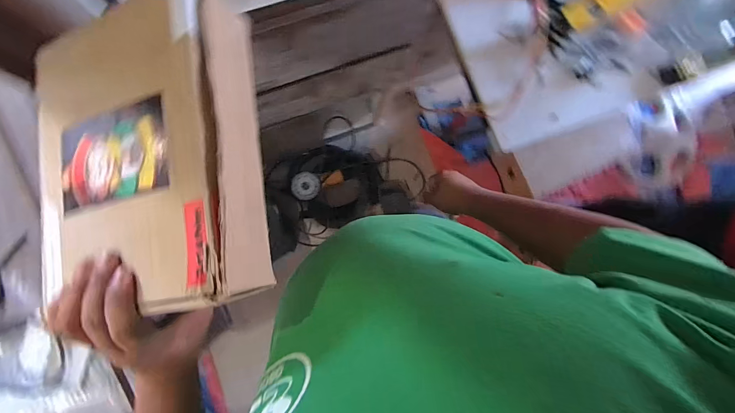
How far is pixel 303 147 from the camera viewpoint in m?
1.373

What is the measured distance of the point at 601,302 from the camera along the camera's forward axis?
0.638 feet

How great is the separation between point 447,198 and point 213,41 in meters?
0.416

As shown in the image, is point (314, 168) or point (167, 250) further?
point (314, 168)

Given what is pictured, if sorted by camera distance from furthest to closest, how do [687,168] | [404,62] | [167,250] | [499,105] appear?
[687,168] > [404,62] > [499,105] > [167,250]

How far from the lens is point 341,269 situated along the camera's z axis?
0.337 m

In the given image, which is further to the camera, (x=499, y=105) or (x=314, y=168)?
(x=314, y=168)

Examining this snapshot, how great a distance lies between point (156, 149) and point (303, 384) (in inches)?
8.40

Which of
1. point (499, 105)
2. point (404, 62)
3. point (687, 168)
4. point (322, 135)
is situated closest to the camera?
point (499, 105)

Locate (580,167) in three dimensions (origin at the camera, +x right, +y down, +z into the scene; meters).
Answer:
(0.842, -0.156, 1.350)

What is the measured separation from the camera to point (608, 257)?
1.138 feet

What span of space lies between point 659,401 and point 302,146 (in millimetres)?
1321

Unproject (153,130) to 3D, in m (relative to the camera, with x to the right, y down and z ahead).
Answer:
(-0.170, -0.061, 0.273)

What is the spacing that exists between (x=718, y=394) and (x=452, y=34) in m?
0.736

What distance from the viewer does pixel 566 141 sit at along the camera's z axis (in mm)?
1267

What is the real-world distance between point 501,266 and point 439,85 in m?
1.342

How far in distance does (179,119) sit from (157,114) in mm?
24

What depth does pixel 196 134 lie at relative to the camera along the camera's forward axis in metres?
0.261

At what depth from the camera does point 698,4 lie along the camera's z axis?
2.344ft

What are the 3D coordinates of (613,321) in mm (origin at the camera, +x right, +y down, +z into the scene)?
(131, 61, 182)

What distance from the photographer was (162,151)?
270 mm

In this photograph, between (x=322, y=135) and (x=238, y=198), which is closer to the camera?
(x=238, y=198)

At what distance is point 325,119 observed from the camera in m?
1.345
